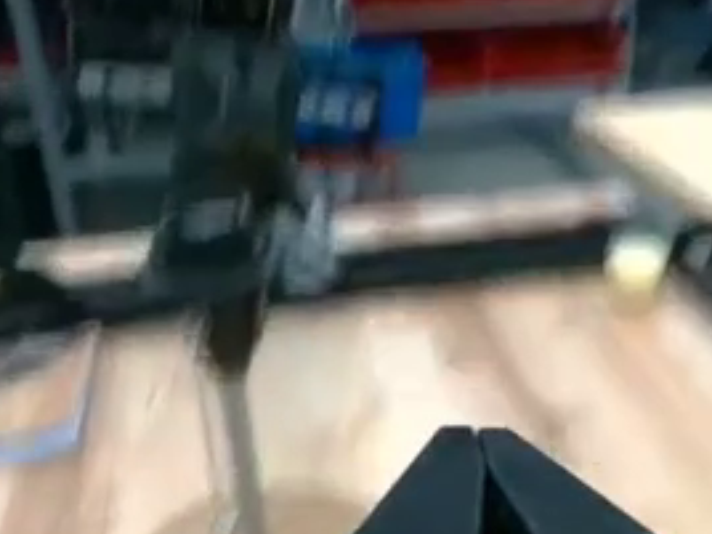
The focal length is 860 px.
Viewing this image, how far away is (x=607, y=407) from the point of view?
0.566 m

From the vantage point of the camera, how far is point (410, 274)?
2.388 ft

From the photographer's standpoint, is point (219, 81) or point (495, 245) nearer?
point (219, 81)

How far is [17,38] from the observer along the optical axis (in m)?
2.514

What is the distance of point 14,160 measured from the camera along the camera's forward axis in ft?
8.250

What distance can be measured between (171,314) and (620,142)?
0.600 m

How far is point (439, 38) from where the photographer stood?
3.379 meters

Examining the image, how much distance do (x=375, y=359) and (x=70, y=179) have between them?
6.923 ft

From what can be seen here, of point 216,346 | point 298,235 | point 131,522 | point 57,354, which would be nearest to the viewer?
point 216,346

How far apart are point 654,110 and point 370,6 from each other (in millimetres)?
2343

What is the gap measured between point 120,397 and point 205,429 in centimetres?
7.9

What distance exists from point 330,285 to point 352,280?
0.062 feet

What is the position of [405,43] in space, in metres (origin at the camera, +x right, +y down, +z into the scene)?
(0.193, -0.855, 3.351)

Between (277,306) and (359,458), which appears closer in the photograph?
(359,458)

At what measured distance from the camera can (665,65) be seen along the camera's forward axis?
370.4 cm

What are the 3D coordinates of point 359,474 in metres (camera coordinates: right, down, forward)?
(0.003, 0.126, 0.520)

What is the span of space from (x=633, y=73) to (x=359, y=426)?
11.280ft

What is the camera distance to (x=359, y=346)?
65.8cm

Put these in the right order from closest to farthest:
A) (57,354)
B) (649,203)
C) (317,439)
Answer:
(317,439), (57,354), (649,203)

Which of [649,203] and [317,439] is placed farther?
[649,203]

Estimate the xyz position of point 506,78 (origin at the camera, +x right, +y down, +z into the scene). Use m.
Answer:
(0.595, -0.741, 3.410)

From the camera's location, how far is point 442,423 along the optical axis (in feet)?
1.846

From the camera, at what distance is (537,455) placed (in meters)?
0.094
